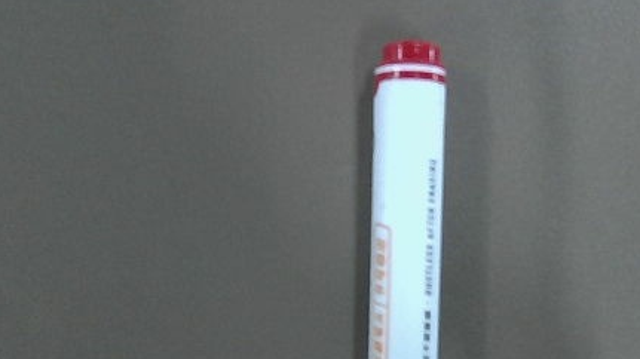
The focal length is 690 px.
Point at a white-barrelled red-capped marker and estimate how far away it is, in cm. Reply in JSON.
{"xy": [412, 73], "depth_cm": 14.3}
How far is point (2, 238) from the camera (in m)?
0.16
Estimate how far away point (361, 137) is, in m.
0.16
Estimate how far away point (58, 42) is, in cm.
15.5
